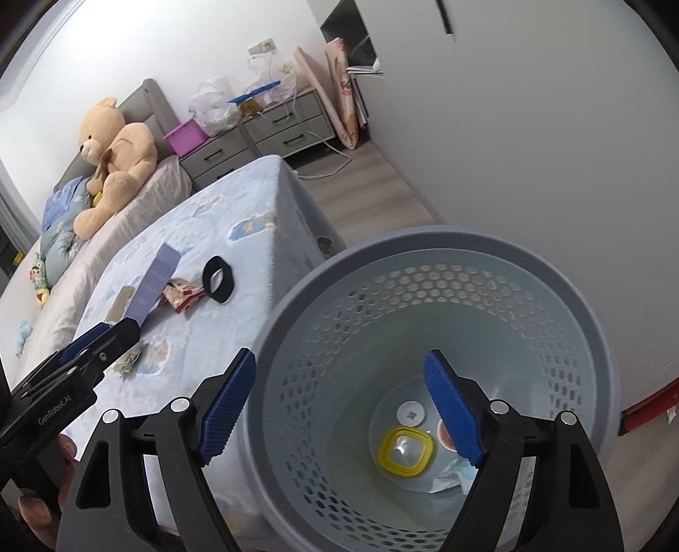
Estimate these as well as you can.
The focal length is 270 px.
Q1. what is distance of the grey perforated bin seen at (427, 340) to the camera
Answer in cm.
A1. 30.2 cm.

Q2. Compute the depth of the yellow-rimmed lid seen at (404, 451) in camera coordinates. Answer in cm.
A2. The depth is 30.6 cm.

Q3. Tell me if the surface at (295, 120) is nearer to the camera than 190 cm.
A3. yes

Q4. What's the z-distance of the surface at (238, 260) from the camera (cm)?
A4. Roughly 31.1 cm.

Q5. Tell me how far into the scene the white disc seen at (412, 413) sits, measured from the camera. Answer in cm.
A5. About 34.1 cm.

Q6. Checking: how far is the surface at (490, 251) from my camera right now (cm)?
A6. About 19.3 cm from the camera.

